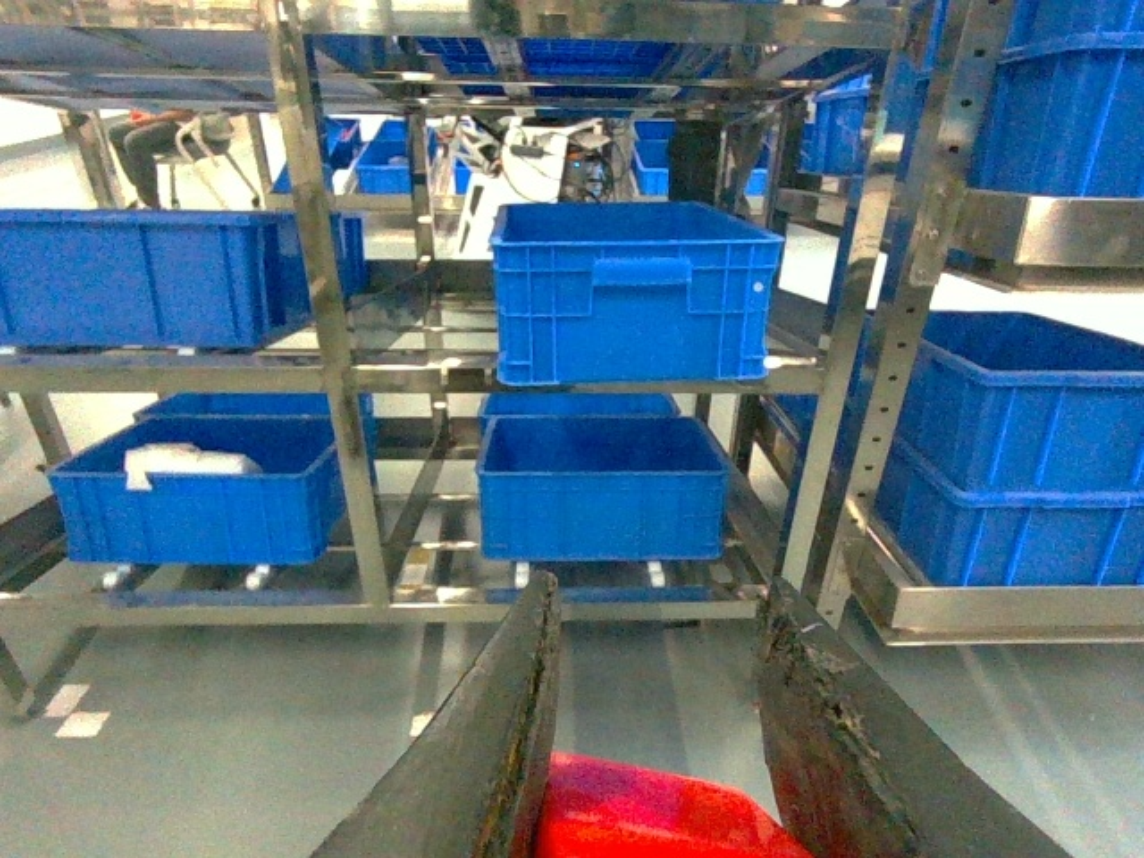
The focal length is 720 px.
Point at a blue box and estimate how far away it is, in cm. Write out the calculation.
Position in the image: (614, 290)
Edge pixels: (497, 294), (769, 294)
Apparent span = 769 - 497 = 272 px
True span ≈ 30.6 cm
Depth = focal length × true span / apparent span = 720 × 30.6 / 272 = 81.0 cm
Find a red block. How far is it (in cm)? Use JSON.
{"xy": [605, 808], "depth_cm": 8.1}
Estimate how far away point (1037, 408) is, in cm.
94.6
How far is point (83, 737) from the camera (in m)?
1.228
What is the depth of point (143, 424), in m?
1.375
